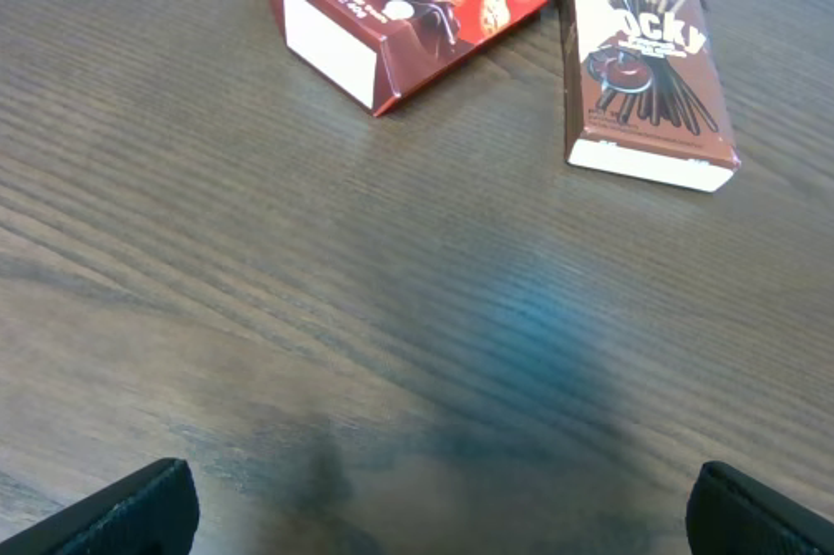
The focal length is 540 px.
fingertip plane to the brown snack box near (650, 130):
7 in
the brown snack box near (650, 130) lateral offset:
Right by 4 in
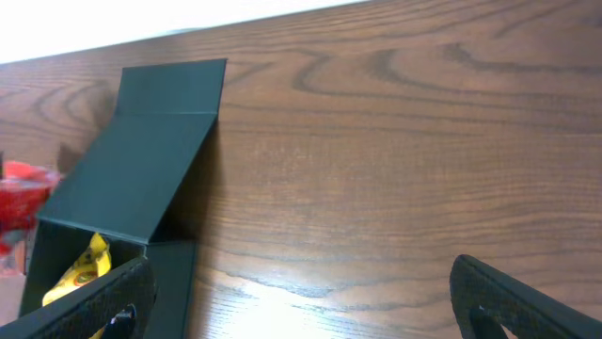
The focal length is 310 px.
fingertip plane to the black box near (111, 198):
10 in
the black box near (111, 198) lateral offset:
Left by 9 in
